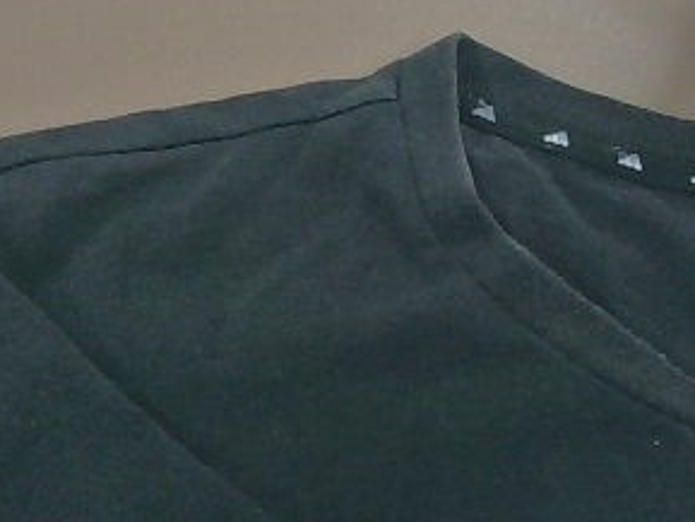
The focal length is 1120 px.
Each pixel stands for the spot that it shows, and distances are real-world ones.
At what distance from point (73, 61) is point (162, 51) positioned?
24 mm

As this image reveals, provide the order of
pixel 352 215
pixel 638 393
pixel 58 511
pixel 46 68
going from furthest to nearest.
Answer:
pixel 46 68 → pixel 352 215 → pixel 638 393 → pixel 58 511

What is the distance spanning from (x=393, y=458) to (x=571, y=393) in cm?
4.5

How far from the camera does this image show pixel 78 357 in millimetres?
257

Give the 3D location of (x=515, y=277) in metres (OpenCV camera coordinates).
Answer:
(0.042, 0.004, 0.275)

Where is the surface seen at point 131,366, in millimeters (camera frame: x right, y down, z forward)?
(-49, 24, 256)

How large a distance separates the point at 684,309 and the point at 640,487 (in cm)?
5.0

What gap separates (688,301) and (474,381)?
6.0cm

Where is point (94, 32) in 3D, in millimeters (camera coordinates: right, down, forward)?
(-70, -64, 315)

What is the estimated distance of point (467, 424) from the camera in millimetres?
253

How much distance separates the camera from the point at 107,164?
284 mm

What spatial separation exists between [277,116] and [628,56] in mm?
105

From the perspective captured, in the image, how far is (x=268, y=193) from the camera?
0.933 ft

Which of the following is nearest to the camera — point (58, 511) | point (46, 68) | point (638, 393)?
point (58, 511)

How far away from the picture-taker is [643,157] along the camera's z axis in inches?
11.73

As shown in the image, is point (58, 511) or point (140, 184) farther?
point (140, 184)

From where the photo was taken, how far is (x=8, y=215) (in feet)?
0.897

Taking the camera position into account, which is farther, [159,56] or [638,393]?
[159,56]

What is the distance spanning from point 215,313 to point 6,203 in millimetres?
58

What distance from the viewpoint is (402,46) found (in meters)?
0.319

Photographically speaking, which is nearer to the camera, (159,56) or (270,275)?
(270,275)

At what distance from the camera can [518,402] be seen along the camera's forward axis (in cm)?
25.7

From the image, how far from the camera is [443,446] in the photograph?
0.250 metres
